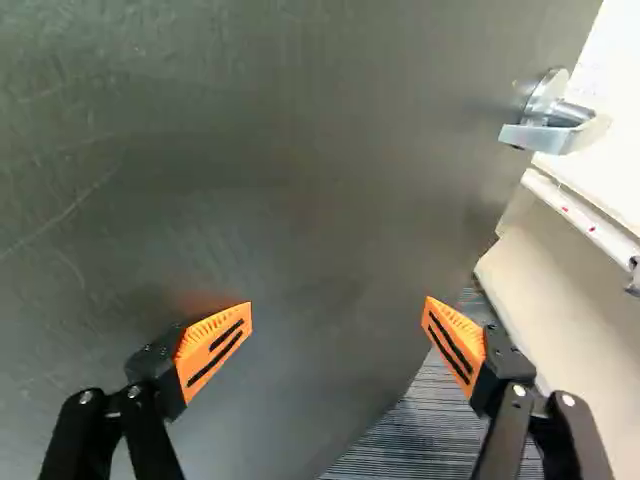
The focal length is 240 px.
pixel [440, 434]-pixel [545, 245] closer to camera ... pixel [440, 434]
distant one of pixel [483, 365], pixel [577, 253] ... pixel [577, 253]
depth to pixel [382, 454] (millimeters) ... 788
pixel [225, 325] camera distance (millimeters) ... 154
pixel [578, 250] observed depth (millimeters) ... 859
